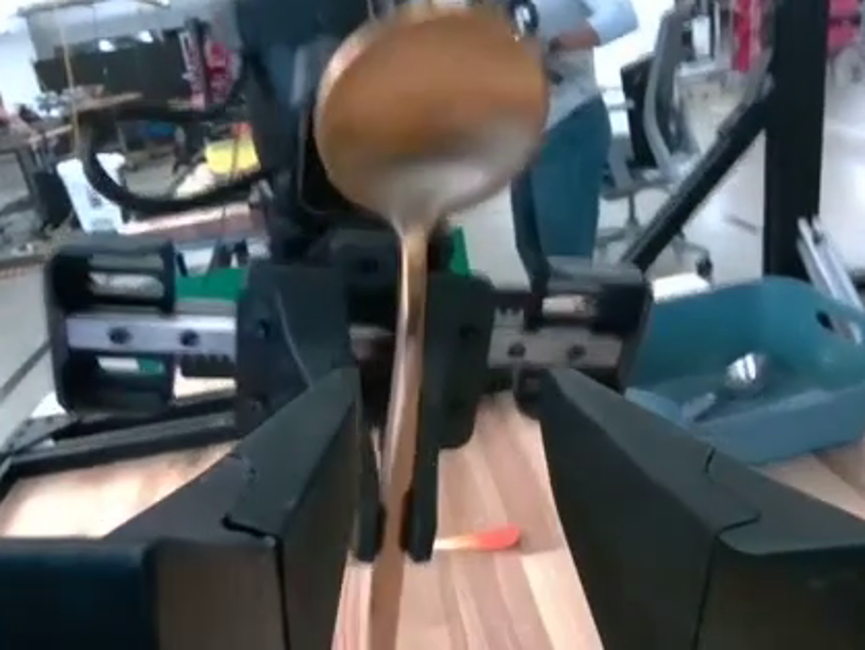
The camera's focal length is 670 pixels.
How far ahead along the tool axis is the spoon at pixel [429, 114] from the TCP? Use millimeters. 36mm.
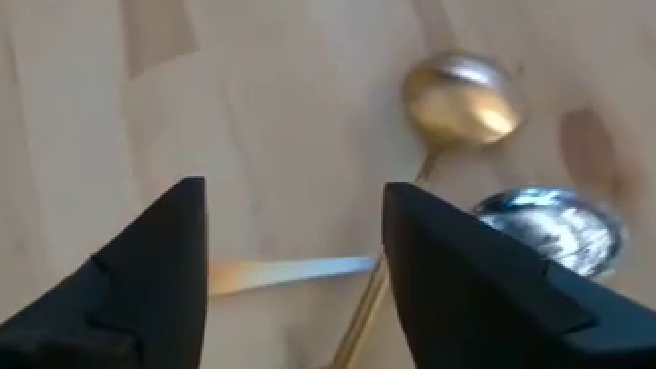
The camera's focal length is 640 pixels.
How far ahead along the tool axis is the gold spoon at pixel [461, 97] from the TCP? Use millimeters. 109mm.
